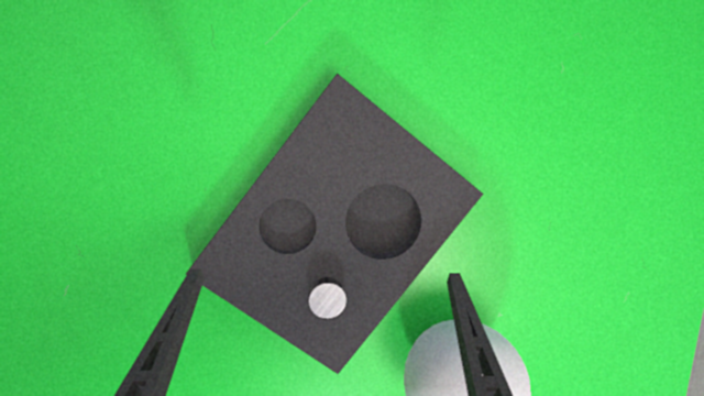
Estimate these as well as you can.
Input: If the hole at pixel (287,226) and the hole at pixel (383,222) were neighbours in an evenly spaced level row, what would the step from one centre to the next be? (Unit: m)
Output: approx. 0.04 m
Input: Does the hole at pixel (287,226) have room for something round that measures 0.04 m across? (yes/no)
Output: no
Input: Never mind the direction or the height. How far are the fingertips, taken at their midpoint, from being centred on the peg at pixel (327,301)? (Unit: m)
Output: approx. 0.02 m
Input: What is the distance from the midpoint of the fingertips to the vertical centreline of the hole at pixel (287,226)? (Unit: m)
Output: approx. 0.02 m
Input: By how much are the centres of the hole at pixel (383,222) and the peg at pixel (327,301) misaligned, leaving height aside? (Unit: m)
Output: approx. 0.04 m
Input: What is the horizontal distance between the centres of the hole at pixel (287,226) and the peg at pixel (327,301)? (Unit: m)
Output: approx. 0.04 m
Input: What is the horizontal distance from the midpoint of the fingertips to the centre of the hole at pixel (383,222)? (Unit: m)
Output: approx. 0.03 m
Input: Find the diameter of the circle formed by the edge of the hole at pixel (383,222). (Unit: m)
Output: approx. 0.04 m
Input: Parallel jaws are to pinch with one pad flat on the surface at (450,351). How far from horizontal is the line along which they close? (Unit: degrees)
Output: approx. 24 degrees
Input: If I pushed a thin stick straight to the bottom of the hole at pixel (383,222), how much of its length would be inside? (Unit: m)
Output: approx. 0.01 m
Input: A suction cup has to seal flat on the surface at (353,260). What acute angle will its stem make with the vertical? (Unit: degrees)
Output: approx. 0 degrees
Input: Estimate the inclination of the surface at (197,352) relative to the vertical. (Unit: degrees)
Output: approx. 90 degrees
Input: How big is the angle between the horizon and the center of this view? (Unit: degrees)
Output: approx. 79 degrees
